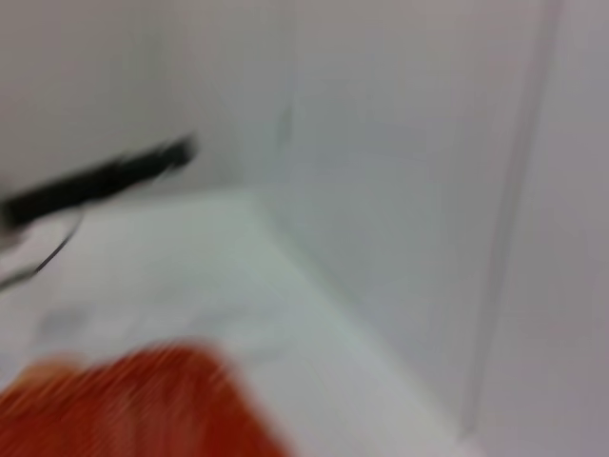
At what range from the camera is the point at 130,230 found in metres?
0.74

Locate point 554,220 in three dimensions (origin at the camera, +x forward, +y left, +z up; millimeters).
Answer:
(345, -144, 6)

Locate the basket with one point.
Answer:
[134, 405]

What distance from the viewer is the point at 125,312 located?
58.2 centimetres

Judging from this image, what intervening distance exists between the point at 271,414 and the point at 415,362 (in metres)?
0.14

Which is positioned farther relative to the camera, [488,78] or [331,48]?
[331,48]

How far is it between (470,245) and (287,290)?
0.25 meters

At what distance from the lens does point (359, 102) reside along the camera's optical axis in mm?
544

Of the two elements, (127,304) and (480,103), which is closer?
(480,103)

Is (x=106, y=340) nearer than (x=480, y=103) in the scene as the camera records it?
No

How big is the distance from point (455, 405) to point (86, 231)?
510mm

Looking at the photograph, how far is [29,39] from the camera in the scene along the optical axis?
84.1cm

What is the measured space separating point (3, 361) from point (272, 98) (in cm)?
42.8

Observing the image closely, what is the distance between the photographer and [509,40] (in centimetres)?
35.4

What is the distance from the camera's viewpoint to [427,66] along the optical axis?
0.44 m

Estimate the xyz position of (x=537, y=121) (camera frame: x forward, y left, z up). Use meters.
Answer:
(0.343, -0.134, 0.064)

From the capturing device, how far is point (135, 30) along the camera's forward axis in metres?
0.93

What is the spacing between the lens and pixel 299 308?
1.925 ft
